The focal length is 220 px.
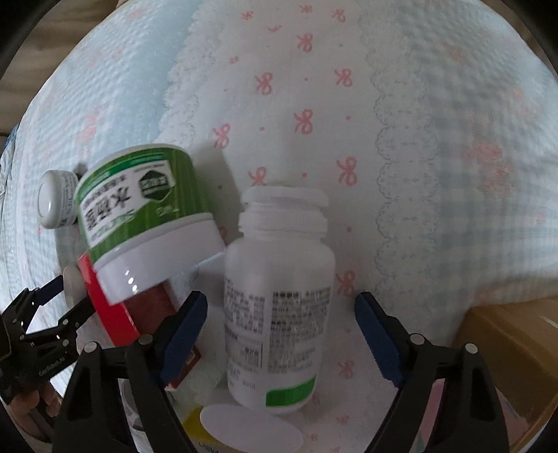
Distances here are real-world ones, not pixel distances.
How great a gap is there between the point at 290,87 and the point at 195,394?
0.212 m

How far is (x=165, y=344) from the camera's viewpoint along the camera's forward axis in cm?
6.3

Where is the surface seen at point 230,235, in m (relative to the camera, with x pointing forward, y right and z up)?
(0.103, -0.024, 0.001)

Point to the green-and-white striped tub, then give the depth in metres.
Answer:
(146, 216), 0.056 metres

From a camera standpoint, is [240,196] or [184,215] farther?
[240,196]

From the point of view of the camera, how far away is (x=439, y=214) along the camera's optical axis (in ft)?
0.279

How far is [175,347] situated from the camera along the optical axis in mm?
68

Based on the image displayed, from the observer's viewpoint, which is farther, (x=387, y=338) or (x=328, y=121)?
(x=328, y=121)

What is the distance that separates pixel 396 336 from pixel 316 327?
1.29 inches

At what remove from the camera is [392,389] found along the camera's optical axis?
0.325 feet

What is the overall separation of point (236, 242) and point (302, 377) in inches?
2.46

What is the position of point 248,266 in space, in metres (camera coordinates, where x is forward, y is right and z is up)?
(0.071, -0.011, -0.009)

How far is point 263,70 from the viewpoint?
0.090m

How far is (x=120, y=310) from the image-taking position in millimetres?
83

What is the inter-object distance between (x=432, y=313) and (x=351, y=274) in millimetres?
56

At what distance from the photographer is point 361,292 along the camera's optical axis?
0.316 ft

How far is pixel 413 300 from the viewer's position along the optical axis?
0.303 feet
